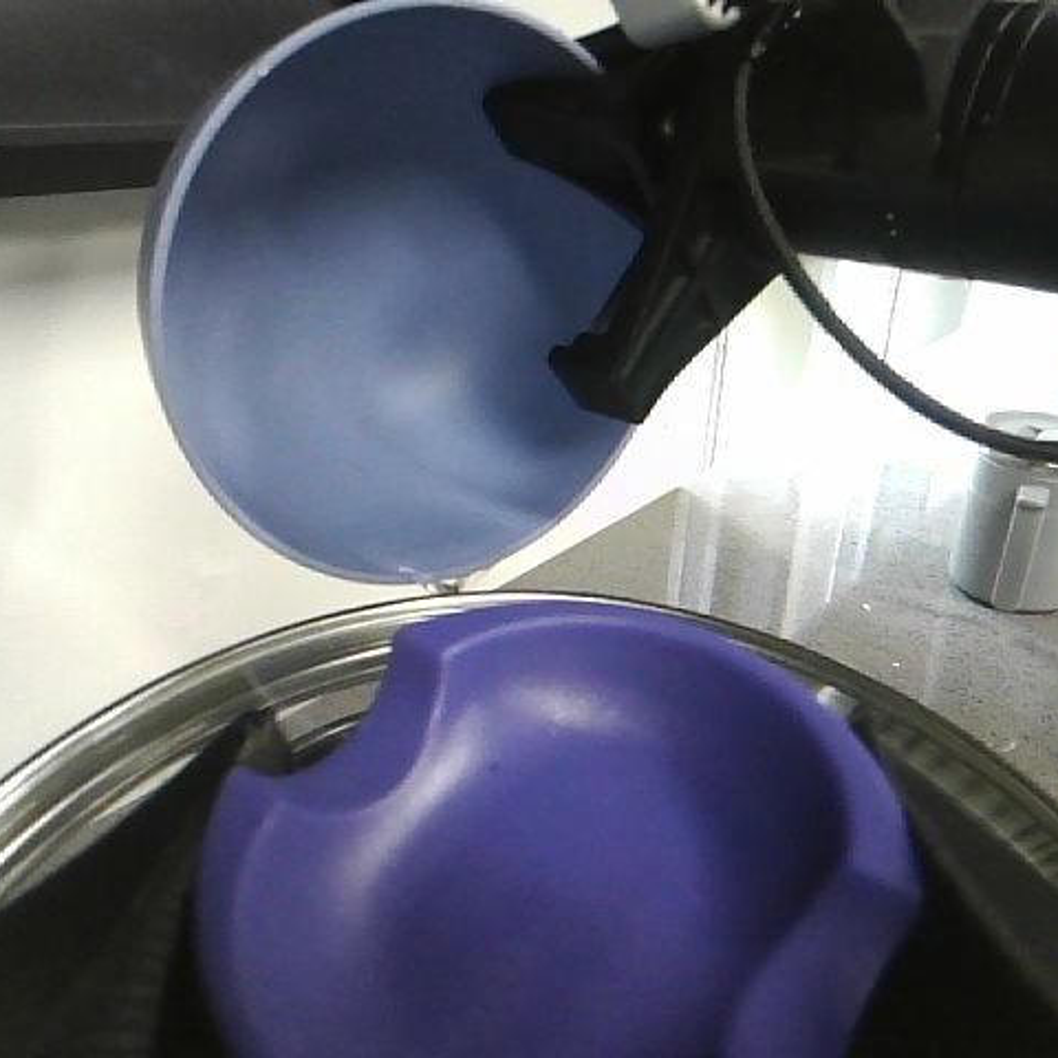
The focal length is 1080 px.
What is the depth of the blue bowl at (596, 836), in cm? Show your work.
Physical size ≈ 6.0 cm
Edges: (210, 829), (907, 829)
Size in the image = 907 - 210 = 697 px
Depth = focal length * physical size / size in the image = 1080 * 6.0 / 697 = 9.3 cm
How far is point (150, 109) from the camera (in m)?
0.383
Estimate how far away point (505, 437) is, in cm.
32.0
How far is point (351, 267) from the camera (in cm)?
30.3
